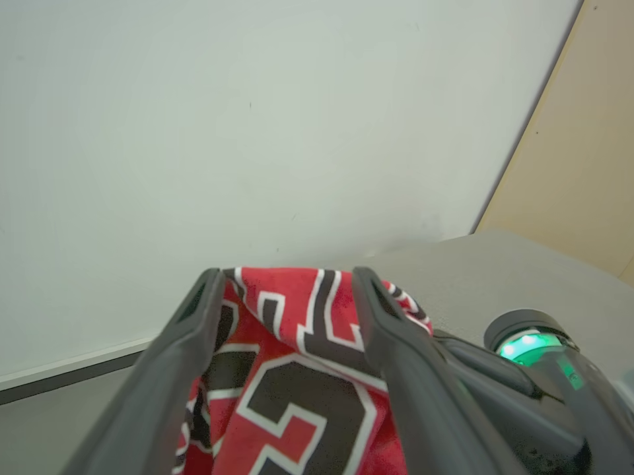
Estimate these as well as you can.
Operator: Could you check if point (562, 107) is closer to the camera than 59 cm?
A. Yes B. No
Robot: B
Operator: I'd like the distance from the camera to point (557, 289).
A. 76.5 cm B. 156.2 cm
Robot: A
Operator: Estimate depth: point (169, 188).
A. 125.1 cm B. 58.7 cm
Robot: B
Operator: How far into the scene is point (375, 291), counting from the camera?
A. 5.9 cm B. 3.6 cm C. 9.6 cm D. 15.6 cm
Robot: C
